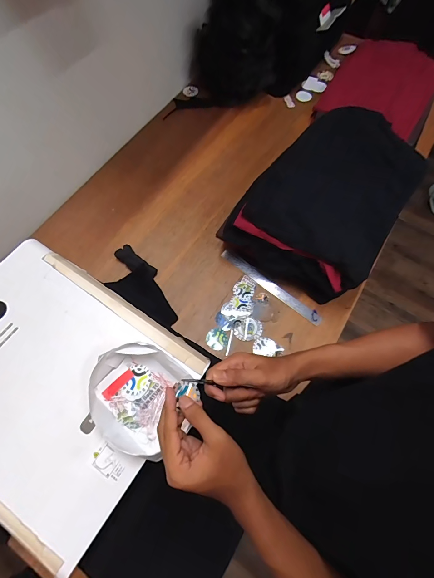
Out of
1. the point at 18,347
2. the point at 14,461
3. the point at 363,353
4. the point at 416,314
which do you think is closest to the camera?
the point at 363,353

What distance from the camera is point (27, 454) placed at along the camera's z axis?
1.670ft

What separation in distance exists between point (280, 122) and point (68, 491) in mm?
1180

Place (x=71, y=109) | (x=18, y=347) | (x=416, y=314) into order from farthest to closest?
(x=416, y=314) → (x=71, y=109) → (x=18, y=347)

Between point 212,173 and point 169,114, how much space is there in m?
0.313

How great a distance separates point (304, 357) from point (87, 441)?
403mm

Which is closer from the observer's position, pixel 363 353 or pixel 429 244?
pixel 363 353

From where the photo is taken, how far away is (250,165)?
1006 mm

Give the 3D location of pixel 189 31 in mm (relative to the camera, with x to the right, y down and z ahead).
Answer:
(-88, -829, 942)

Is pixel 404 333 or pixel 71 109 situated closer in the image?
pixel 404 333

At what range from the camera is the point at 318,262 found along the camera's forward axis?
682mm

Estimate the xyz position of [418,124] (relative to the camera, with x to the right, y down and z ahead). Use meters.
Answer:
(0.801, -0.655, 1.162)

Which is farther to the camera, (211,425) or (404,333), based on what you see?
(404,333)

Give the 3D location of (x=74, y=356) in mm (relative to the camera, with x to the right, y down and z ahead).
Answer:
(-282, 134, 579)

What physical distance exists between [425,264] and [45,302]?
1974 mm

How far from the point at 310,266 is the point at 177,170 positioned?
562 mm

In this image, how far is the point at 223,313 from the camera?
0.781 meters

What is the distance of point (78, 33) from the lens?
764mm

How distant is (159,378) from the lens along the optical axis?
0.549m

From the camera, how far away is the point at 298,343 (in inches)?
29.69

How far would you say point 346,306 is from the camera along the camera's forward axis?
79.2cm

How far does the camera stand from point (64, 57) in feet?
2.655

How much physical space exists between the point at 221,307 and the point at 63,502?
19.89 inches
